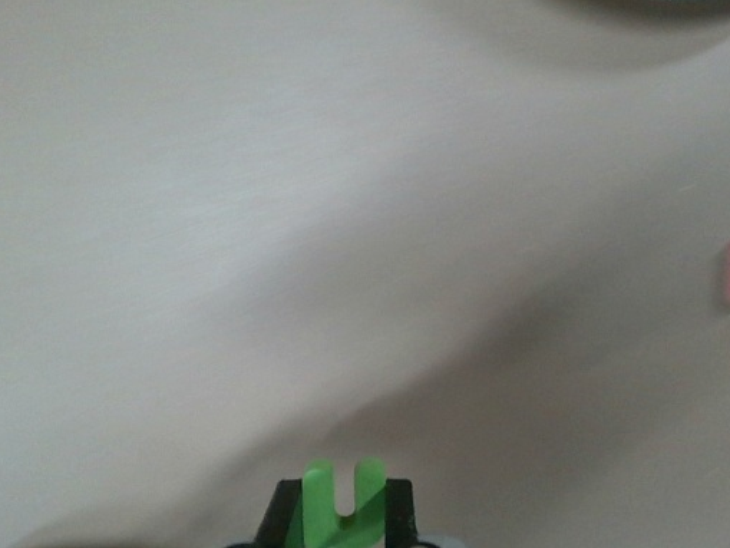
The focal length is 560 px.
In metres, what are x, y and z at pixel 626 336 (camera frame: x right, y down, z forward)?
(0.102, 0.024, 0.212)

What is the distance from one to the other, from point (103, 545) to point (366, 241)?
0.161 metres

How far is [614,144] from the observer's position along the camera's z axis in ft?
0.675

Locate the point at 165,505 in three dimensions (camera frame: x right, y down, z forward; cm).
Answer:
(-7.9, 9.2, 21.7)

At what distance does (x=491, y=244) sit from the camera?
20.9 centimetres

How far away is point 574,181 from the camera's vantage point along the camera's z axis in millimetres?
207

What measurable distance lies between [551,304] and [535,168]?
0.052m

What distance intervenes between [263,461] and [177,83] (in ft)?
0.475

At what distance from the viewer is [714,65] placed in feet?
0.667

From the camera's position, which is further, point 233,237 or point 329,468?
point 233,237

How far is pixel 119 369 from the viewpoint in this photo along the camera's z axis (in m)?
0.213

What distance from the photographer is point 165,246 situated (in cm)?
20.8

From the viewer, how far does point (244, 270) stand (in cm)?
20.9

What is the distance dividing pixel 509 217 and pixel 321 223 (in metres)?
0.070

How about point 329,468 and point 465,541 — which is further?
point 465,541

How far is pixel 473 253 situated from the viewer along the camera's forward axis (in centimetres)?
20.9

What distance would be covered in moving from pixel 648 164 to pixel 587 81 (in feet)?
0.127

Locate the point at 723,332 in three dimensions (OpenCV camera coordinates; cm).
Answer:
(14.1, 2.3, 21.2)

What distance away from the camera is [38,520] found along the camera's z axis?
21.7cm

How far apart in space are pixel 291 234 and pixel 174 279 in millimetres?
47
